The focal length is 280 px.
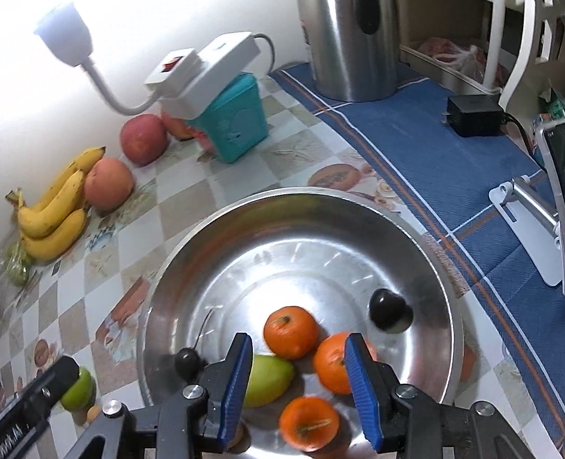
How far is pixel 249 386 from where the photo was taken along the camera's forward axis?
146mm

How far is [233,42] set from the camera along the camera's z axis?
0.232 metres

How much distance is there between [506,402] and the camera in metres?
0.119

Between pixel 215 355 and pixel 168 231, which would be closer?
pixel 215 355

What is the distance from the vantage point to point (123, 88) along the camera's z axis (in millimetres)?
346

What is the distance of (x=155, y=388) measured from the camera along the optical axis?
0.165 m

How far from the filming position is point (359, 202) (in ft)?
0.663

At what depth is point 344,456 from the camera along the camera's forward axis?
0.132 m

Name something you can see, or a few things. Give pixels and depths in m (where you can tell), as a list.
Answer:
- bowl (217, 249): 0.232 m
- white power strip (204, 75): 0.219 m
- steel kettle (342, 31)
- dark plum (387, 310): 0.168 m
- teal box (237, 120): 0.279 m
- green mango (269, 379): 0.150 m

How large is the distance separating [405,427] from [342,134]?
0.965ft

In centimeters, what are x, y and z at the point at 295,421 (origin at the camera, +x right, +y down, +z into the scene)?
(0.6, 11.2, 13.3)

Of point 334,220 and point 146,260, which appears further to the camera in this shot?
point 146,260

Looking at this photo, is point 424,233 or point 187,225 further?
point 187,225

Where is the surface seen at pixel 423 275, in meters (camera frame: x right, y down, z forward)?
(0.096, 0.029, 0.168)

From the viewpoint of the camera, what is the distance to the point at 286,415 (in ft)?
0.457

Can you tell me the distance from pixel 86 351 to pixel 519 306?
0.426 meters

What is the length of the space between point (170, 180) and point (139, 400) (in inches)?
10.02

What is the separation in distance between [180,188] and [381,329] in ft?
0.870
